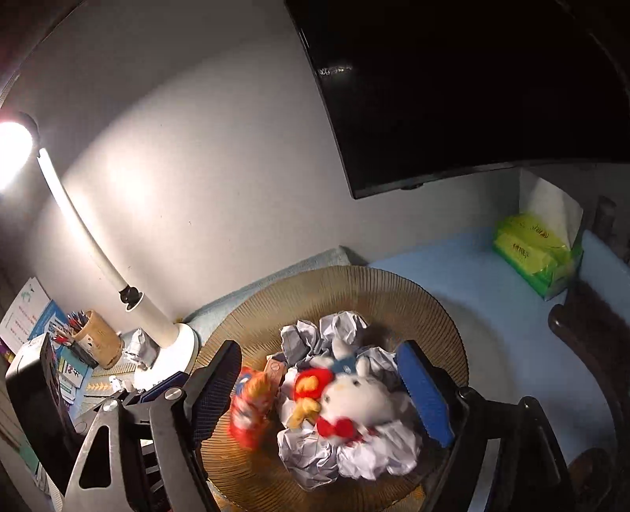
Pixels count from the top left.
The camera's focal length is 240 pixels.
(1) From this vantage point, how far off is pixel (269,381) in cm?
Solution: 22.6
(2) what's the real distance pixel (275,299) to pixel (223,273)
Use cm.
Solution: 13.5
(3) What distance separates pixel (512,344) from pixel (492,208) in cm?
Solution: 26.4
